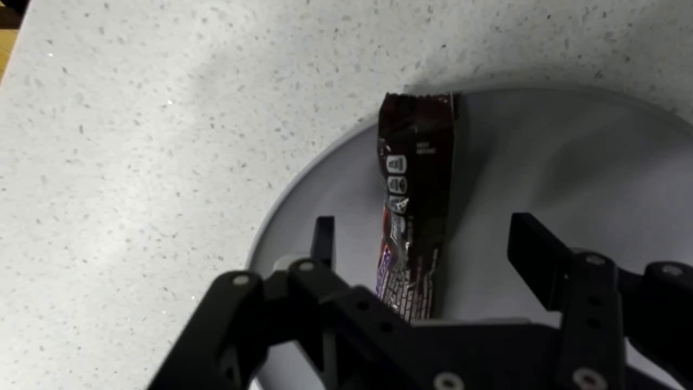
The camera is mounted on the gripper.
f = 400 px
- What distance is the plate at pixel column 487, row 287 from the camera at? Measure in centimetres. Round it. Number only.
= 21
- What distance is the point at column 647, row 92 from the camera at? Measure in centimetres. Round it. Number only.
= 17
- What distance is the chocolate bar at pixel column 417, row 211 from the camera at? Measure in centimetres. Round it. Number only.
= 16
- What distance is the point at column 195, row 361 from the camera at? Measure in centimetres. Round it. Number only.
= 8
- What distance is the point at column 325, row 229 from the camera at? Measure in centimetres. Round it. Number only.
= 15
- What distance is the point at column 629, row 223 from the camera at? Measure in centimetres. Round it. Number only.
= 19
